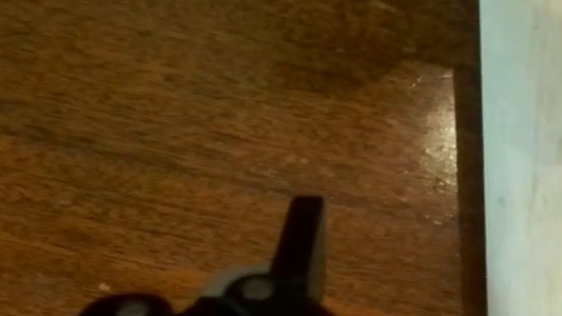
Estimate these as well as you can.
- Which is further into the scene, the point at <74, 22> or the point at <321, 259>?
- Looks like the point at <74, 22>.
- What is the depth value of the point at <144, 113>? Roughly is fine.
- That's 24 cm.
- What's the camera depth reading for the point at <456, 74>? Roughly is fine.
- I'd say 23 cm.
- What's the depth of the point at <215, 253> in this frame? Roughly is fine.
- Maybe 26 cm.
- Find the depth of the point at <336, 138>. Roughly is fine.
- Somewhere near 24 cm.
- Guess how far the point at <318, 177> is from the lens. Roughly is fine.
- I'd say 24 cm.
